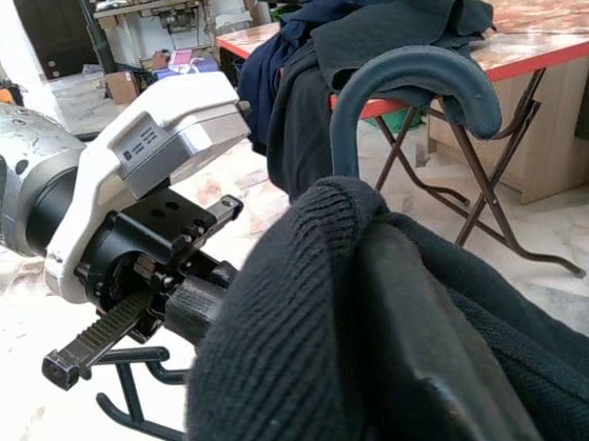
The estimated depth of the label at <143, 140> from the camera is 0.143m.
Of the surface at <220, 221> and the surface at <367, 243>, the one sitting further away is the surface at <220, 221>.
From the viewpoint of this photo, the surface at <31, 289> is 1.164m away.
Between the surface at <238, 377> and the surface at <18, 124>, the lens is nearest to the surface at <238, 377>.
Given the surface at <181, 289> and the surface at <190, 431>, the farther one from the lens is the surface at <181, 289>.
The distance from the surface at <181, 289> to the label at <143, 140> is 0.058m.
